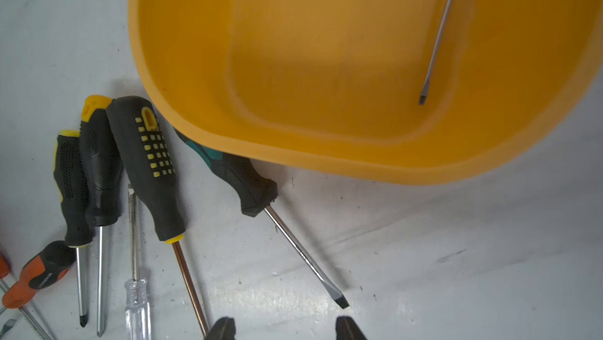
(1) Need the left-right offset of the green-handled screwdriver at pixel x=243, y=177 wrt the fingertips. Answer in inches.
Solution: My estimate is 1.0 in to the left.
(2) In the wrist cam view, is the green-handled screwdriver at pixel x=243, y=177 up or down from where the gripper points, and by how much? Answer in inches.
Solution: Target offset 1.2 in up.
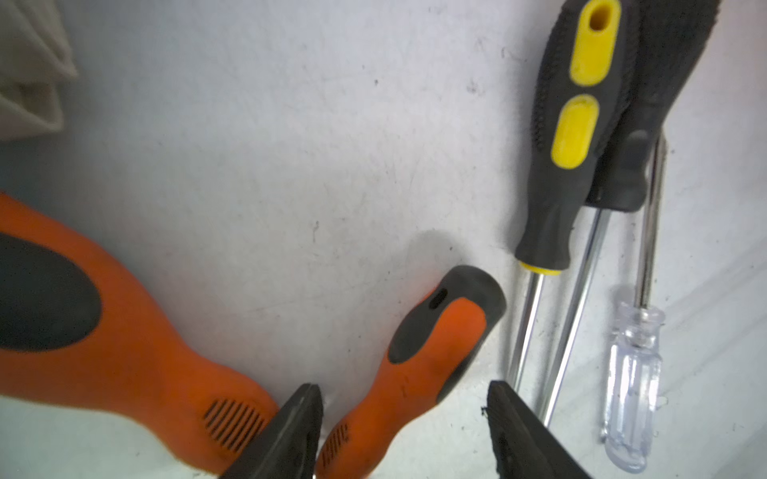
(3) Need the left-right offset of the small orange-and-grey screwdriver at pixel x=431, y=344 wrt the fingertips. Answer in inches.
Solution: My estimate is 0.4 in to the right.
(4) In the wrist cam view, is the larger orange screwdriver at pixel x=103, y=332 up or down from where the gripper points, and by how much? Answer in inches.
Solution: Target offset 1.7 in up.
